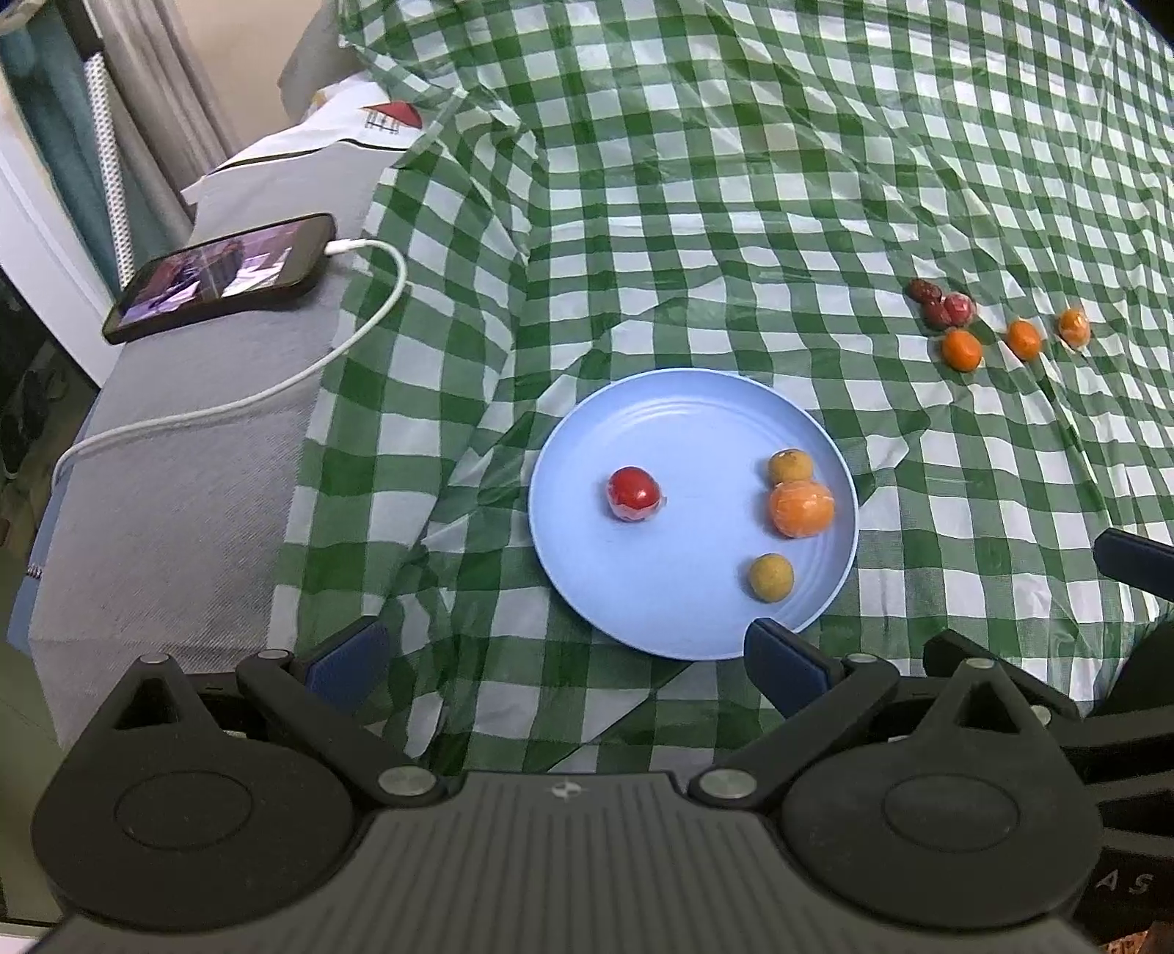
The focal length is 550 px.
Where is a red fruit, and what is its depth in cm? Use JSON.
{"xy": [633, 494], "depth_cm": 31.7}
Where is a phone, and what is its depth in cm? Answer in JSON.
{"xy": [266, 266], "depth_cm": 25.5}
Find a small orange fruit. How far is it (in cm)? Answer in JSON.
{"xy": [800, 508], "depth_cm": 29.9}
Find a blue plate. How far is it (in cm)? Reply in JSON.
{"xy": [662, 584], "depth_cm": 30.8}
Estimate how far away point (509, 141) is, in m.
0.465
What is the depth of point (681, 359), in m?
0.401
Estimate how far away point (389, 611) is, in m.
0.241
